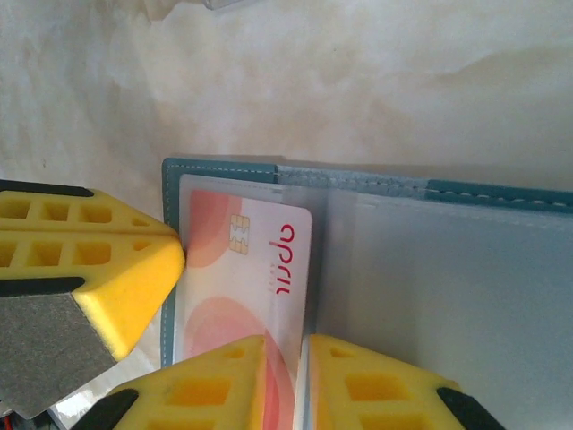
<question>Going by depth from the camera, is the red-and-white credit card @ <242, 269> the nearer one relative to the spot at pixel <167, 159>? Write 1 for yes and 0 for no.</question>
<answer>1</answer>
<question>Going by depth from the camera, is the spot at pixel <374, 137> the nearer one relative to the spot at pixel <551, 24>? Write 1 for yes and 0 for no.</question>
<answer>0</answer>
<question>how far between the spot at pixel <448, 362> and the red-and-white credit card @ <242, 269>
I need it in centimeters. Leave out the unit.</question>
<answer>5.9</answer>
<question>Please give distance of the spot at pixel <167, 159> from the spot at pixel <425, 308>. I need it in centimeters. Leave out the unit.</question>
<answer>10.6</answer>
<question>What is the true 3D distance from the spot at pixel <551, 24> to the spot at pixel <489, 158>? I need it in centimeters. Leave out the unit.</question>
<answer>2.5</answer>
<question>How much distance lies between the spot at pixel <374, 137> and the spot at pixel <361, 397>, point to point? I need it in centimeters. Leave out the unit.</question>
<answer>5.8</answer>
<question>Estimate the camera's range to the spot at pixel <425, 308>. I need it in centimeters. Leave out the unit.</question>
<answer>8.0</answer>
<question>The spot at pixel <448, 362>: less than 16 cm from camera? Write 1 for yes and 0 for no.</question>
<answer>1</answer>
